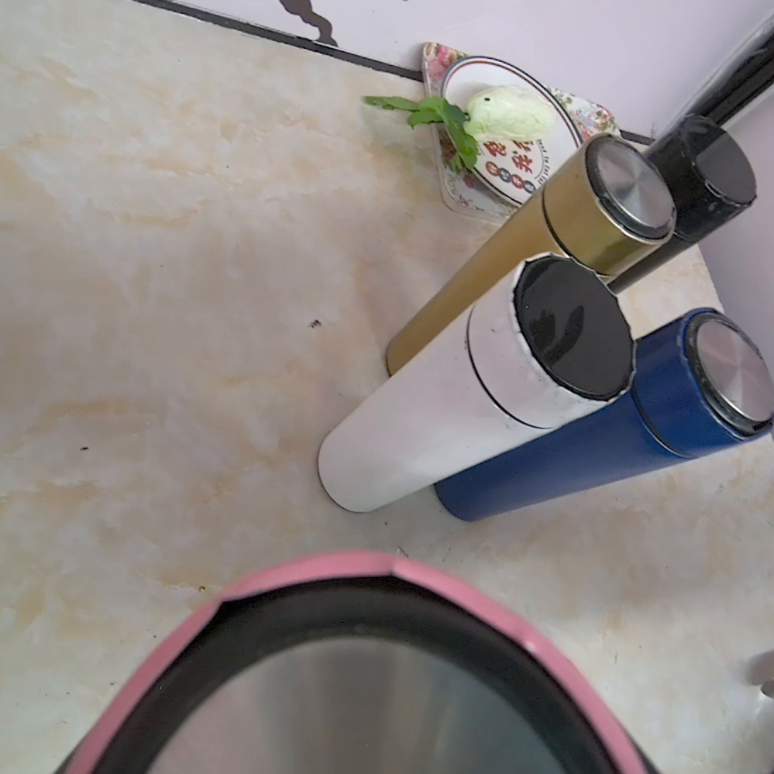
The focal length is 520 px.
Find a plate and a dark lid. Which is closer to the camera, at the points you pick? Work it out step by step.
Plate: at (514, 166), depth ≈ 58.1 cm
Dark lid: at (576, 331), depth ≈ 20.4 cm
Comparison: 20.4 < 58.1
Closer to the camera: dark lid
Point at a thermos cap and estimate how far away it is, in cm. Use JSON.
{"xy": [726, 359], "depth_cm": 24.1}
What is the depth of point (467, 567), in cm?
41.0
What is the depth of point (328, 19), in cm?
54.9
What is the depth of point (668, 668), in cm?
45.3
